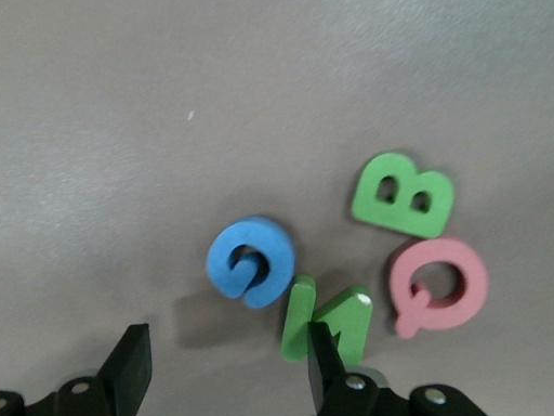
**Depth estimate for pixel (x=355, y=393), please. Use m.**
0.111 m

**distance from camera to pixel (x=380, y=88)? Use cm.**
14.5 cm

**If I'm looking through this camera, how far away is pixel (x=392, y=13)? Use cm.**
14.0 cm

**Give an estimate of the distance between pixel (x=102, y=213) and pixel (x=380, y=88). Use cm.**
11.6 cm

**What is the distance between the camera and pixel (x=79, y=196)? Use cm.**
16.4 cm

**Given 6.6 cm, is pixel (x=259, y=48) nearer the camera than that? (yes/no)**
No

